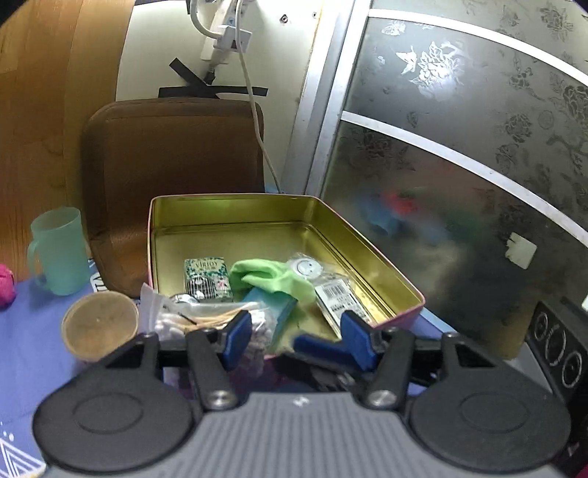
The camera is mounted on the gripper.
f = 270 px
Could you work out the distance between the open pink biscuit tin at (368,257) and the green cloth at (272,279)? Measure in centimetres.
Answer:
15.7 cm
So is the green cloth at (272,279) further from the camera than 15 cm, would you say? True or false?
Answer:
True
Which is closer: the tan-lidded tub at (99,327), the open pink biscuit tin at (368,257)?
Answer:
The tan-lidded tub
In this image, is the point at (421,224) over 100 cm away from the camera? True or false?
Answer:
False
Distance of the point at (187,407) from the lens? Measure in centimetres.
Answer:
5.2 cm
